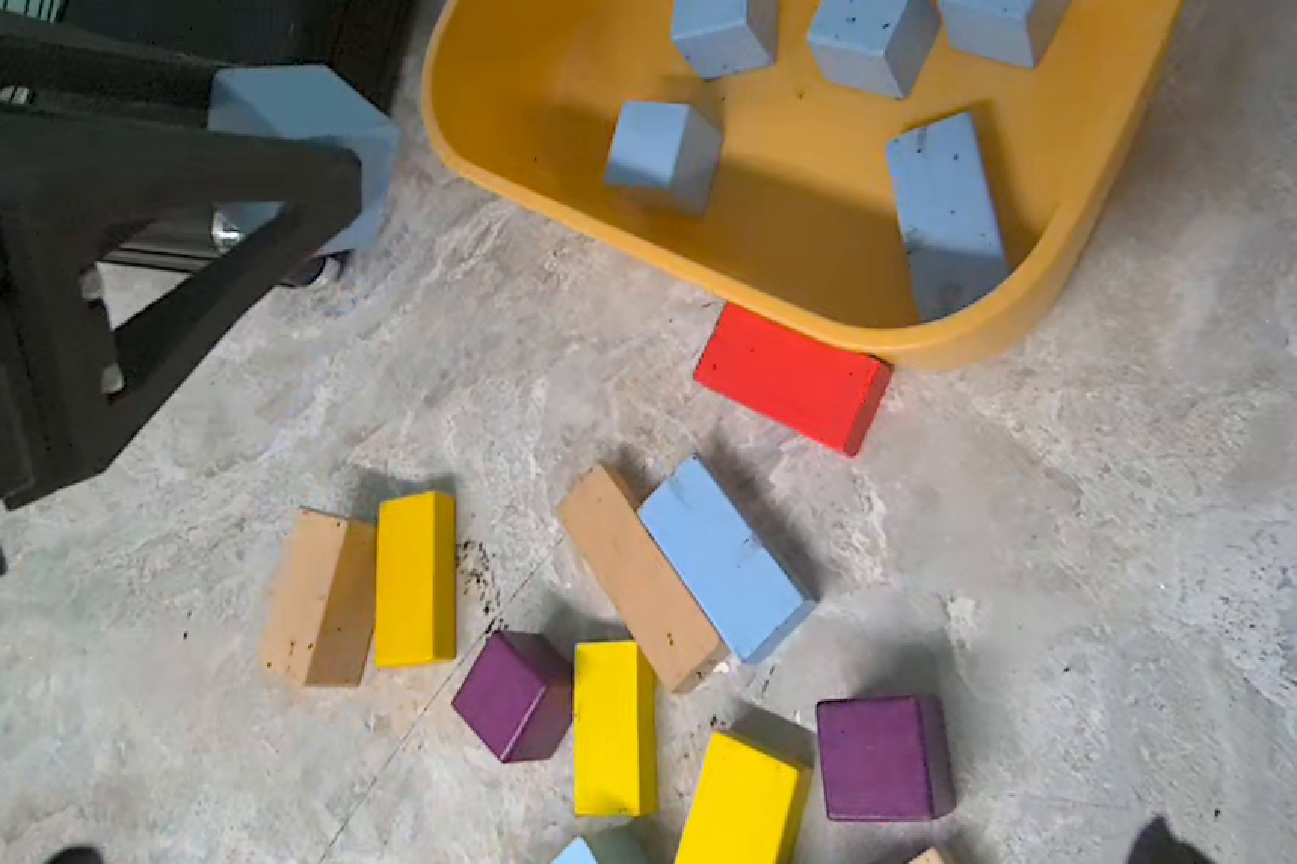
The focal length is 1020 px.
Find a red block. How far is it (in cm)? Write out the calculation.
Pixel: (817, 387)
Edges: (709, 338), (875, 412)
Size in the image = sqrt((875 - 709)**2 + (412 - 338)**2) = 182 px
Actual size ~ 6.1 cm
Depth = focal length * actual size / size in the image = 1020 * 6.1 / 182 = 34.2 cm
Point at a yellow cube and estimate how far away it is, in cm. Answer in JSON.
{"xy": [746, 796], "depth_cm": 30.6}
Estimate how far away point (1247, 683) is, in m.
0.267
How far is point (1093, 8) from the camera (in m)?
0.331
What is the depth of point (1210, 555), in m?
0.279
